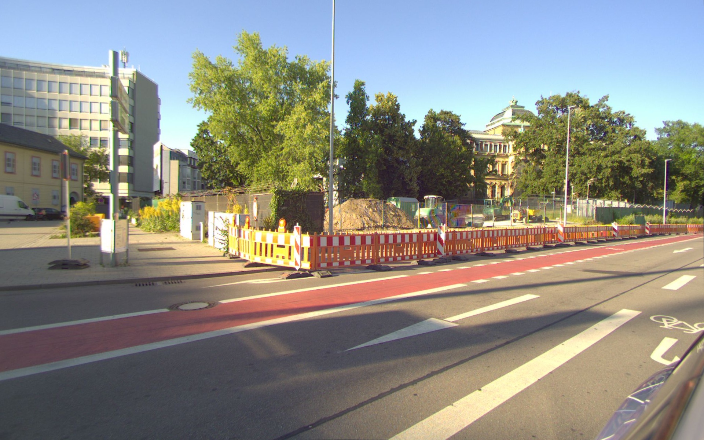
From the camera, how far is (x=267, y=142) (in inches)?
1749

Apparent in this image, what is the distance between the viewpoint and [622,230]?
28.8 metres

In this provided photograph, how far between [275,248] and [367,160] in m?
33.7

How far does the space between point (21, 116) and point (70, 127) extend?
7.86 meters

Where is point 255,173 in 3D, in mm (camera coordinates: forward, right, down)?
(43589, -11063, -4811)

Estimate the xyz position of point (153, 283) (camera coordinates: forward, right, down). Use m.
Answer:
(8.64, -4.60, 1.55)

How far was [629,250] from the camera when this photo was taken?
55.1 ft

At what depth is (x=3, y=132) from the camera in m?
45.9

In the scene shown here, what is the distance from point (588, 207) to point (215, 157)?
5091cm

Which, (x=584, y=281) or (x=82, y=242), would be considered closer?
(x=584, y=281)

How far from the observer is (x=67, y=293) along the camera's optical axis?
281 inches

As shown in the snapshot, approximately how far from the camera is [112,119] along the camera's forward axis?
8843 mm

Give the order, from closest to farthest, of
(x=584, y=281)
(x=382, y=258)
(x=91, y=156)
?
(x=584, y=281)
(x=382, y=258)
(x=91, y=156)

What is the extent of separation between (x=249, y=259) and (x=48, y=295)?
4.86 metres

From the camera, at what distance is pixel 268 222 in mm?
13079

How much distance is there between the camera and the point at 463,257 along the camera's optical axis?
1357 cm

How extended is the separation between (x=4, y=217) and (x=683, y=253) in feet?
169

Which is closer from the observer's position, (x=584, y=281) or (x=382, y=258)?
(x=584, y=281)

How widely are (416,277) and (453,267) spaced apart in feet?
8.46

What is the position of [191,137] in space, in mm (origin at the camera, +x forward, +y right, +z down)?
(49907, -21326, -10322)

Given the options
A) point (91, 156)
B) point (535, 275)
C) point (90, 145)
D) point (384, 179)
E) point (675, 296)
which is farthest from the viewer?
point (90, 145)

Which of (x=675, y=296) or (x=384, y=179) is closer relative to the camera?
(x=675, y=296)

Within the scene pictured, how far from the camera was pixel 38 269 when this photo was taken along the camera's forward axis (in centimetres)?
922
